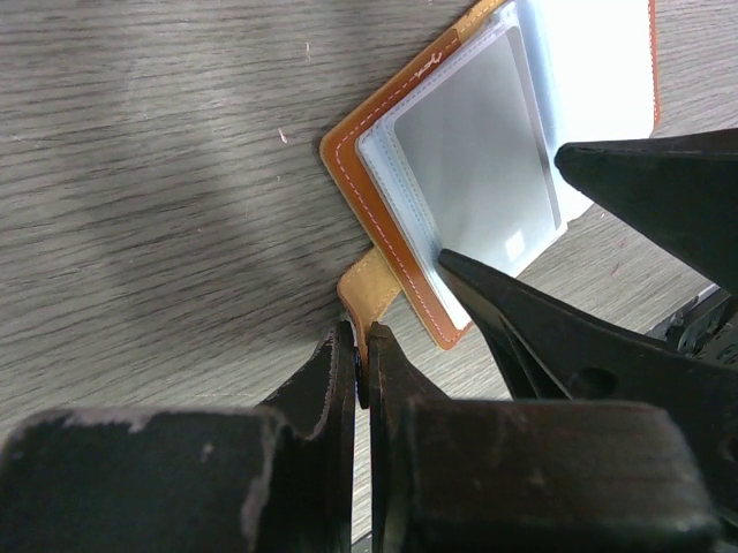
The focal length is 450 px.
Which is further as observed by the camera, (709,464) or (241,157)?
(241,157)

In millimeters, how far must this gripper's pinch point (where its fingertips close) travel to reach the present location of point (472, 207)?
61

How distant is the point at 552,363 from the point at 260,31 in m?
0.103

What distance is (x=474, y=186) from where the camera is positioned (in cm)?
16.0

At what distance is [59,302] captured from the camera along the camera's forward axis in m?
0.103

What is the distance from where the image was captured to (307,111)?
4.78 inches

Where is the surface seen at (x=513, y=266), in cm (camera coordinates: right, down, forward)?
(5.9, -0.5, 18.6)

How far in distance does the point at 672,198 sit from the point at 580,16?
80mm

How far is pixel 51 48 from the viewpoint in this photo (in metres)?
0.088

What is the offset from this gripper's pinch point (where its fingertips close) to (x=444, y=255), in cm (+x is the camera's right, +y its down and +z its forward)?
(2.8, -2.6, 0.4)

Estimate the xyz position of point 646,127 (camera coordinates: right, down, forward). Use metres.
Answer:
(0.133, -0.073, 0.216)

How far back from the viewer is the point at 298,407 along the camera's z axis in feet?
0.261

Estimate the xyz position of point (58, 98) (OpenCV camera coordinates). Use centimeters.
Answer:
(-6.3, -3.7, 9.1)

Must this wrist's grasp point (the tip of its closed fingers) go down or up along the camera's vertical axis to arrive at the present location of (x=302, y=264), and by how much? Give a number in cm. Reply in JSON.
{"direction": "up", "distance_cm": 2.3}

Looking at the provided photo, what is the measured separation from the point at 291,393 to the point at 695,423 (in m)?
0.069

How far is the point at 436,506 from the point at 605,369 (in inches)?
2.91

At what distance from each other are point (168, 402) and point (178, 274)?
3.8 cm

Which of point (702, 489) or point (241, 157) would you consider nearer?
point (702, 489)

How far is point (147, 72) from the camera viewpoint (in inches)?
3.85

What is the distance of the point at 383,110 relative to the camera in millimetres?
132

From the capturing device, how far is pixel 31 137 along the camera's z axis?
0.090 meters

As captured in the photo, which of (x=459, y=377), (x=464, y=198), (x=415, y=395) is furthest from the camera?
(x=459, y=377)

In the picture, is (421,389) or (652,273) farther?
(652,273)

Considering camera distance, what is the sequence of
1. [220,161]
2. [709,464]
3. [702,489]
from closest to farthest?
[702,489] < [709,464] < [220,161]

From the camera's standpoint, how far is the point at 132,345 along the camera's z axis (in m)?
0.115

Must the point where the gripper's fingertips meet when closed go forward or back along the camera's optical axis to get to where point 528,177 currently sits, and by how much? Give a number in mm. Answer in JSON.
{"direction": "forward", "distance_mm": 26}
